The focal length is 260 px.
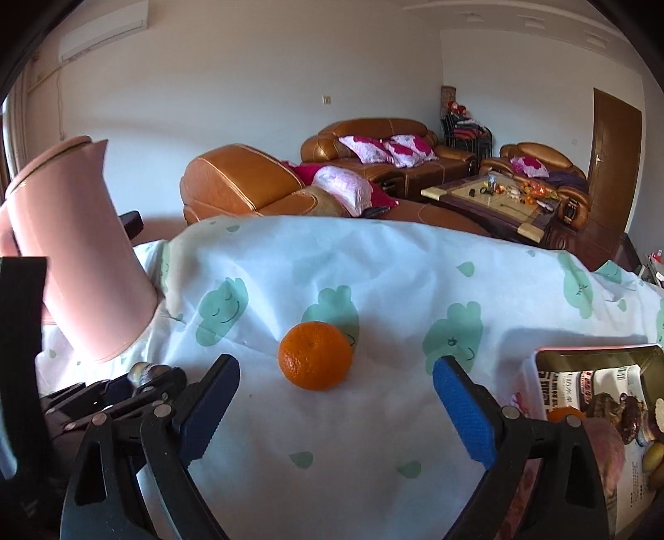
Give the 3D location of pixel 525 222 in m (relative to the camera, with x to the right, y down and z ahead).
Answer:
(1.049, -0.349, 1.089)

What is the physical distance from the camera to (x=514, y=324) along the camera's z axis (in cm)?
14.9

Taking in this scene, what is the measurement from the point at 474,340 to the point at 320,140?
2464 mm

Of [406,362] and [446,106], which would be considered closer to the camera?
[406,362]

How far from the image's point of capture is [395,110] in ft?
9.029

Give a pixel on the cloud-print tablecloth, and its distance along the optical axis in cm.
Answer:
(373,266), 18.8 cm

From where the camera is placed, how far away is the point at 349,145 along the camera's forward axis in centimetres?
208.5

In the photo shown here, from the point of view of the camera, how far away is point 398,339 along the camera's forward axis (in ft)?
0.568

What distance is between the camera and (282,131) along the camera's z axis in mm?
2077

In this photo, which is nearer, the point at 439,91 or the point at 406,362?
the point at 406,362

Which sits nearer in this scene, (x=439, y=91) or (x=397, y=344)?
(x=397, y=344)

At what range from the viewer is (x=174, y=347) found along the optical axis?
182 millimetres

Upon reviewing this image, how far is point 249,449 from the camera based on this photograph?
128 millimetres

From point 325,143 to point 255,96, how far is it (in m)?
0.814

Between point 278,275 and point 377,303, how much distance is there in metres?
0.080

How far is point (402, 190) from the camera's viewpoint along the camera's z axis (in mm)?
2017

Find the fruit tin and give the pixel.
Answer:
(598, 353)

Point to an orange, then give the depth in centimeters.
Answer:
[314, 355], 15.0 centimeters

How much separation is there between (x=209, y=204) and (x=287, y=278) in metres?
1.251

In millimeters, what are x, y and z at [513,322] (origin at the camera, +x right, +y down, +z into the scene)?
(128, 26, 149)
